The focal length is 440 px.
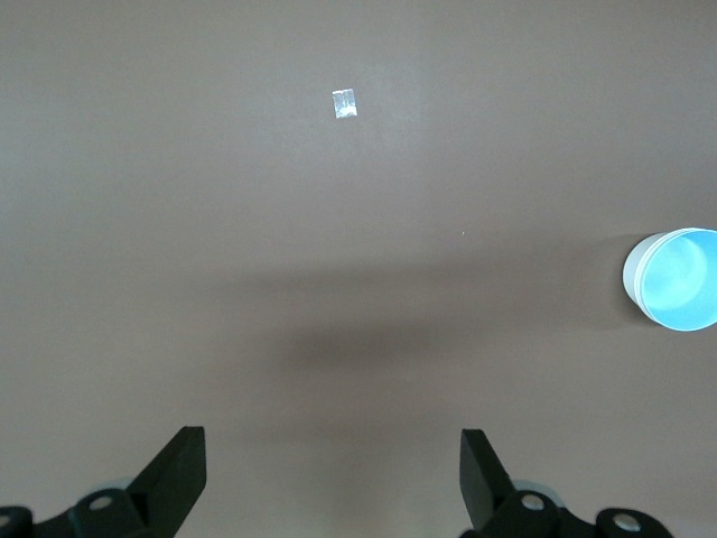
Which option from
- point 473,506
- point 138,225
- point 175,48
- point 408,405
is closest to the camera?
point 473,506

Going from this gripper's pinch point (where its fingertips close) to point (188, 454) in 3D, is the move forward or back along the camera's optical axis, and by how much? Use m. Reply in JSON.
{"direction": "back", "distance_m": 0.028}

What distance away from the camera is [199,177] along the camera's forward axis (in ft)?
1.695

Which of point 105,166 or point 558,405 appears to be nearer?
point 105,166

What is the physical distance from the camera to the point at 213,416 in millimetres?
587

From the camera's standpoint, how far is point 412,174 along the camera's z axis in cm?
51.9

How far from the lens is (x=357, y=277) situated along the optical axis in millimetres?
546

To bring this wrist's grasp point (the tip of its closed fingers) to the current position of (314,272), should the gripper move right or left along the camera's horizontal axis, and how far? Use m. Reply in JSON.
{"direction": "left", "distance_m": 0.049}

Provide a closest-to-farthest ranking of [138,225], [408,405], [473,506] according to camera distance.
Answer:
[473,506] < [138,225] < [408,405]

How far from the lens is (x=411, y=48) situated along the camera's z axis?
488 mm

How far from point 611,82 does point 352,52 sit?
11.82 inches

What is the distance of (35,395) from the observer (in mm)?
579

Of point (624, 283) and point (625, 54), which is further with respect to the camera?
point (624, 283)

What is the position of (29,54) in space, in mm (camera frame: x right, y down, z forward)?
(-374, -247, 485)

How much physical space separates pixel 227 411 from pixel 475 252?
389 mm

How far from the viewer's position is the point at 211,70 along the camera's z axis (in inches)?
19.31

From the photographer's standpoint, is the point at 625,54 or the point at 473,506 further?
the point at 625,54

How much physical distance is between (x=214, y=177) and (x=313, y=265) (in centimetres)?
15.7

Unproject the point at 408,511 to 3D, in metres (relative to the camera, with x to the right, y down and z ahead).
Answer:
(0.067, 0.343, 0.622)

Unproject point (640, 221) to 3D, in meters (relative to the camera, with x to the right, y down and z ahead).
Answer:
(0.344, -0.065, 0.533)

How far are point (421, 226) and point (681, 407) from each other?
0.441 meters

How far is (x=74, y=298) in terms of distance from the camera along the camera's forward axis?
1.803 feet

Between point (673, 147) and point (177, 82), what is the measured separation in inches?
23.12

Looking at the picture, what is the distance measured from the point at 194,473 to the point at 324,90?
450 millimetres

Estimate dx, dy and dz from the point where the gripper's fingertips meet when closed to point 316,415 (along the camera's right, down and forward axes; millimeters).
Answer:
(-51, 129, 423)

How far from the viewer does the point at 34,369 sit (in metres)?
0.570

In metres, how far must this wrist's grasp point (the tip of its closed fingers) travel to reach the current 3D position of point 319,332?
0.400
